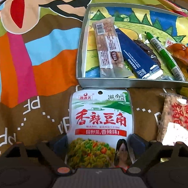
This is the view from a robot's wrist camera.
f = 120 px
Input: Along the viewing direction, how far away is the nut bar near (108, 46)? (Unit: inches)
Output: 7.7 in
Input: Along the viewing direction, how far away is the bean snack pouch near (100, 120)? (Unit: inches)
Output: 5.4 in
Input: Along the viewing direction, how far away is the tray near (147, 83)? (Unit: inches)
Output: 6.9 in
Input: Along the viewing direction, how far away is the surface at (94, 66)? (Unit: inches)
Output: 8.6 in
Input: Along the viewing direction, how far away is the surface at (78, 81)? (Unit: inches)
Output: 7.4 in
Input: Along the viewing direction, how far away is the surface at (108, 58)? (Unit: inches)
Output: 7.4 in
